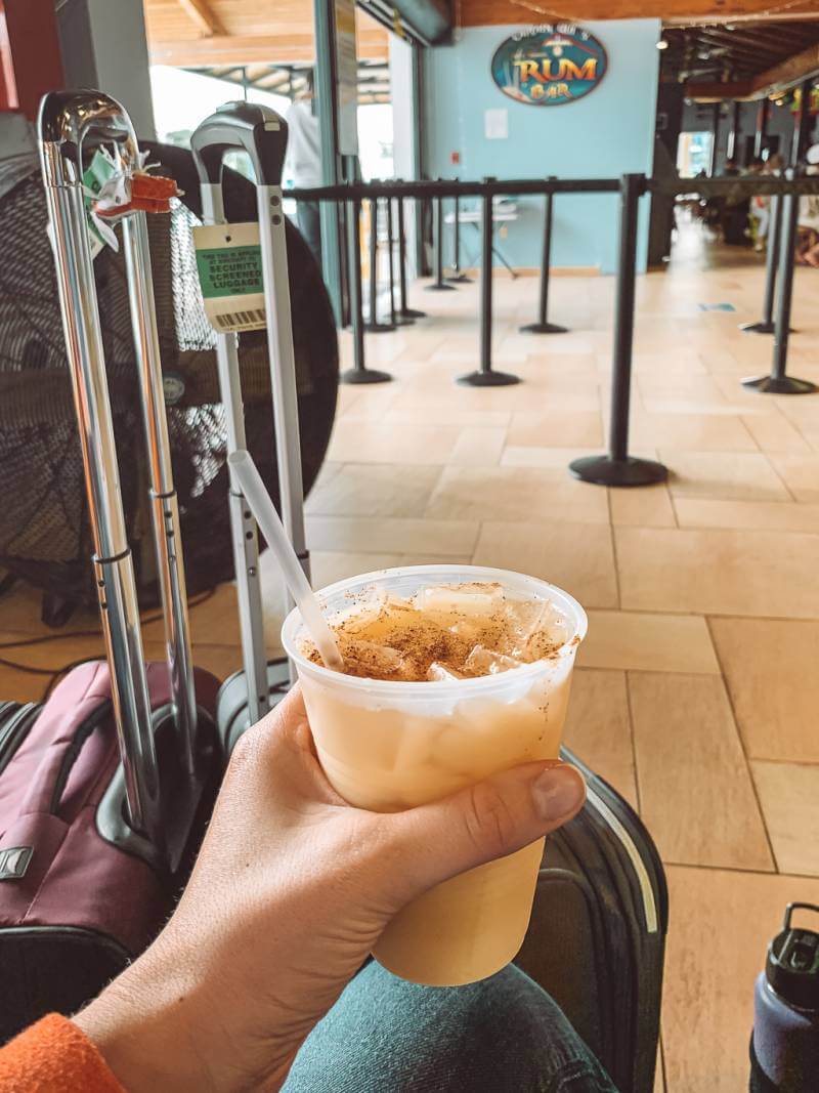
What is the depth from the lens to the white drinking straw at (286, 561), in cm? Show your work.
Edges: (233, 451), (341, 670)
Actual size across the line of sight ≈ 15.1 cm
Apparent size = √((341 - 233)² + (670 - 451)²) = 244 px
Focal length ≈ 950 px
Depth = focal length × actual size / apparent size = 950 × 15.1 / 244 = 58.8 cm
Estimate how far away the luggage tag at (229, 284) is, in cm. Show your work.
Edges: (224, 223), (234, 333)
Actual size across the line of sight ≈ 12.5 cm
Apparent size = √((234 - 224)² + (333 - 223)²) = 110 px
Depth = focal length × actual size / apparent size = 950 × 12.5 / 110 = 108.0 cm
